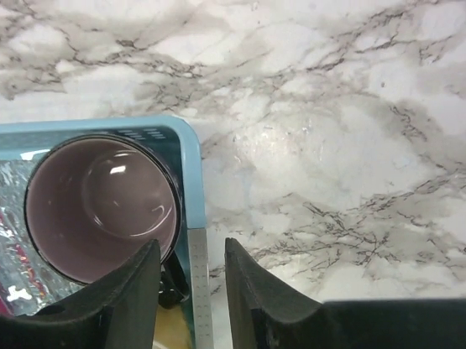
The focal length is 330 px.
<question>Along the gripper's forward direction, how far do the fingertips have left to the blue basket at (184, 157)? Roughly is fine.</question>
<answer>58 millimetres.</answer>
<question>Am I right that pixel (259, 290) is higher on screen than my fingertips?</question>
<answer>No.</answer>
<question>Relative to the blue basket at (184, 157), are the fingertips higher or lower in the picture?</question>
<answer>Lower.</answer>
